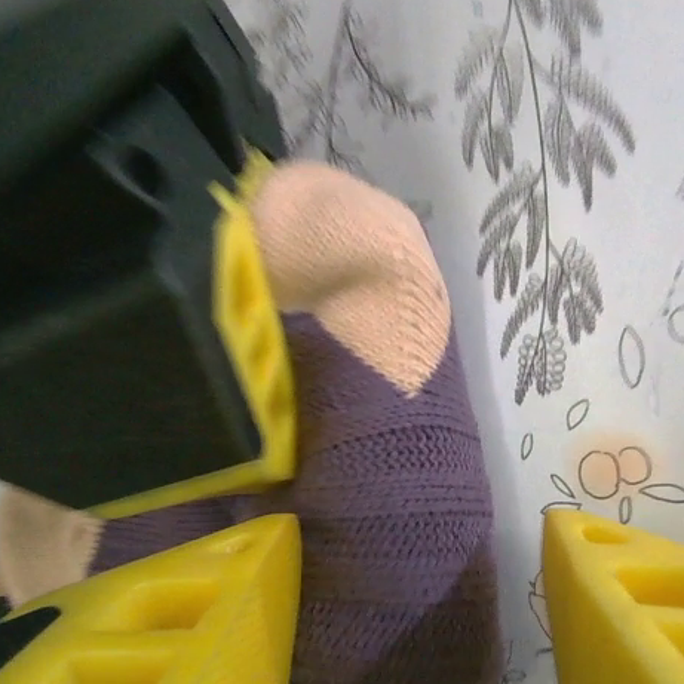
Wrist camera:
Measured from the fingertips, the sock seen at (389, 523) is 0.5 centimeters away.
